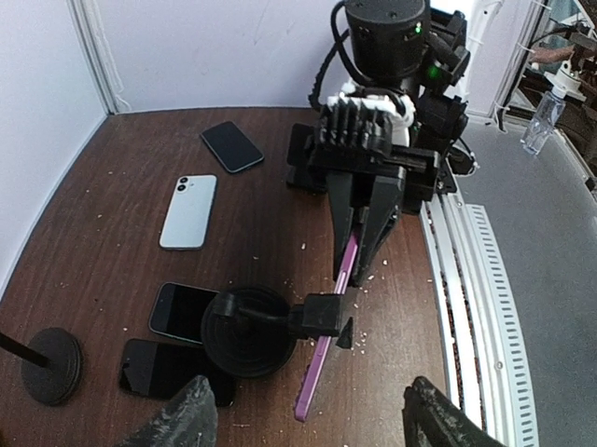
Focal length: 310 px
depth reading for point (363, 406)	315 mm.
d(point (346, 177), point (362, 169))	12 mm.
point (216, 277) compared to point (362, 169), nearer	Point (362, 169).
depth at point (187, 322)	360 mm.
